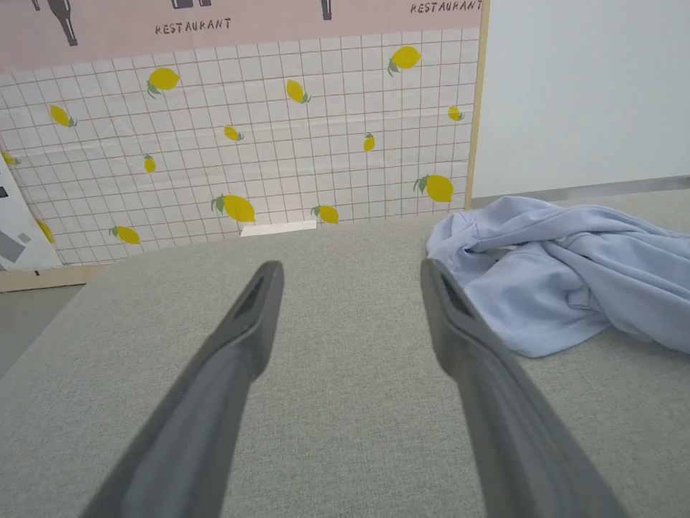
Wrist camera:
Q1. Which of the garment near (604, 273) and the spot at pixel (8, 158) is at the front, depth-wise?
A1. Looking at the garment near (604, 273) and the spot at pixel (8, 158), what sits nearer the lens is the garment near (604, 273).

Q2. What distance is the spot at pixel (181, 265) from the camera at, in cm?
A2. From the look of it, the spot at pixel (181, 265) is 45.9 centimetres from the camera.

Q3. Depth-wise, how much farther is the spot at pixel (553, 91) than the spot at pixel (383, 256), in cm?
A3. The spot at pixel (553, 91) sits deeper in the scene than the spot at pixel (383, 256), by 65.2 centimetres.

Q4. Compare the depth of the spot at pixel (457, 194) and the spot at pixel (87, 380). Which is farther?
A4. Of the pair the spot at pixel (457, 194) and the spot at pixel (87, 380), the one farther out is the spot at pixel (457, 194).

